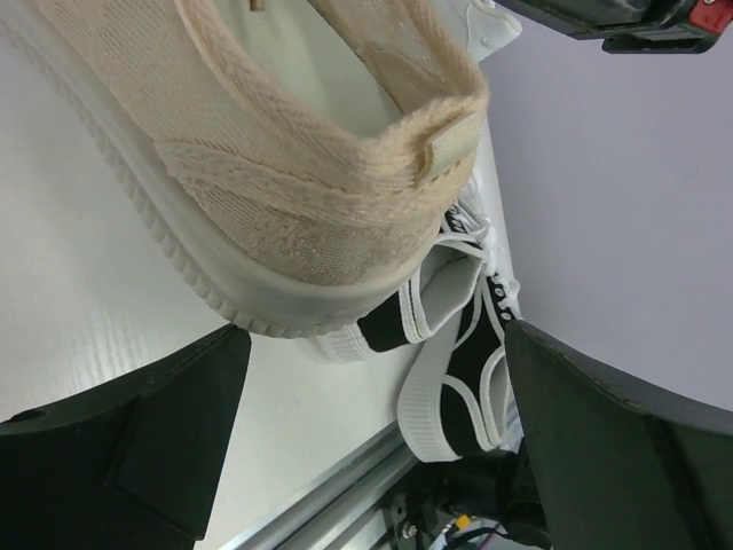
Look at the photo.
Q1. If the black-and-white sneaker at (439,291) slid straight toward the gripper, which way would it move across this image, left or right?
A1. Left.

Q2. If this camera image were flipped horizontally once, which side of the black-and-white sneaker would the beige shoe be on: left or right?
A2. Right.

Q3. If the beige shoe and the black-and-white sneaker were lined up directly in front of the lens without changing how far each is from it, which would be at least partly hidden, the black-and-white sneaker or the beige shoe?
A3. The black-and-white sneaker.

Q4. If y counts upward from the bottom of the image, does max(y of the beige shoe, y of the black-and-white sneaker) equal the y of the beige shoe?
A4. Yes.

Q5. If the photo were flipped vertically, which side would the beige shoe be on, left or right?
A5. Left.

